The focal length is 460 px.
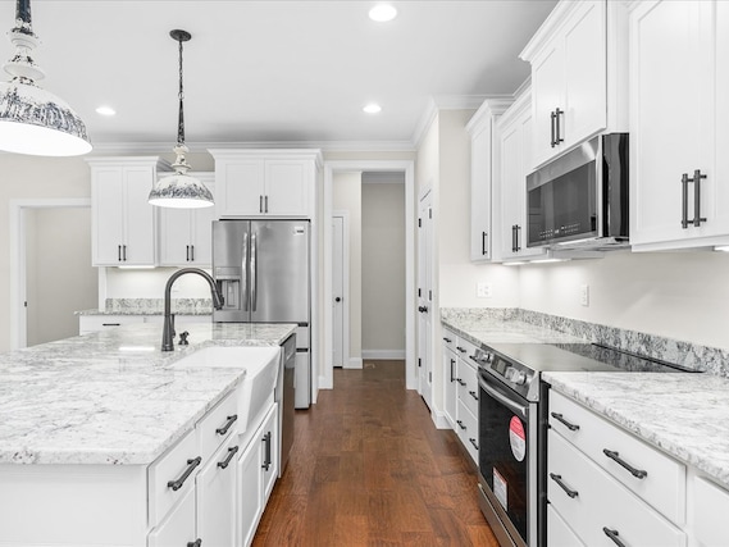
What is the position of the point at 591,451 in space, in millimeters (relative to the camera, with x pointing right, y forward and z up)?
(712, 1474, -560)

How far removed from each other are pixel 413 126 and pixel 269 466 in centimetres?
346

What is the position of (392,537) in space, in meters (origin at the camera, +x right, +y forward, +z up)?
(0.14, 2.27, -1.30)

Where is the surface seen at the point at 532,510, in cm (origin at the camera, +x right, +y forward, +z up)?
(66, 184, -94)

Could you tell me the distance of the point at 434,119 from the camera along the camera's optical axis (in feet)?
13.2

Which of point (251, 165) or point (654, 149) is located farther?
point (251, 165)

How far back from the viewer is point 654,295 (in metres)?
2.15

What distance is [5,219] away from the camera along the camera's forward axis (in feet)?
16.9

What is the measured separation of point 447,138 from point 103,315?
154 inches

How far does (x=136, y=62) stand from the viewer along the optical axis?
320cm

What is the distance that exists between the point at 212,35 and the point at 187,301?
306 centimetres

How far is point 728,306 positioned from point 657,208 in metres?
0.49

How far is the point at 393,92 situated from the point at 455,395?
245 centimetres

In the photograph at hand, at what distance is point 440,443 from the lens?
3.53 m

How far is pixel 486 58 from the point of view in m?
3.21

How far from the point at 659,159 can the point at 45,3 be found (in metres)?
3.09

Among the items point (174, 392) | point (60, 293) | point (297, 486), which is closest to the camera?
point (174, 392)

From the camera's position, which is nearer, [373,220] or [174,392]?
[174,392]

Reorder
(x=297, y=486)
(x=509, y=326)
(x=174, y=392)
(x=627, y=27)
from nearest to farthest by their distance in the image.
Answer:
(x=174, y=392), (x=627, y=27), (x=297, y=486), (x=509, y=326)

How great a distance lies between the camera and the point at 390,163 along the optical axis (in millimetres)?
5154

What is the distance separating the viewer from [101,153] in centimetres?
521

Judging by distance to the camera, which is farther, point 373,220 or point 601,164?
point 373,220

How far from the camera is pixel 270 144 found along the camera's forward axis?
5095mm
